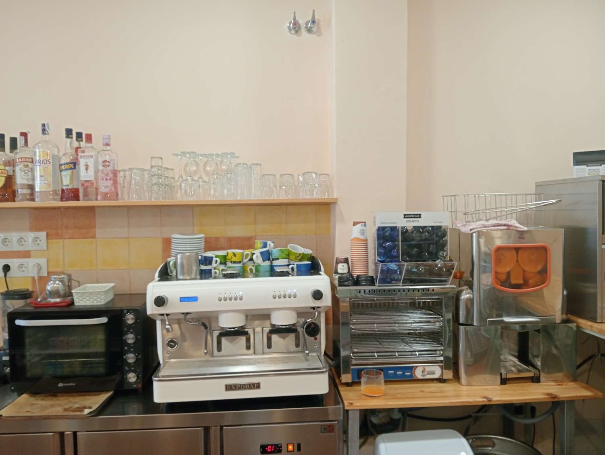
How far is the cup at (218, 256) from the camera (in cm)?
202.0
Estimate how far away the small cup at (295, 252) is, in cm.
205.9
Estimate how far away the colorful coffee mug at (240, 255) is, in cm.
195.5
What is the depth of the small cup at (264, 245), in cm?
200.8
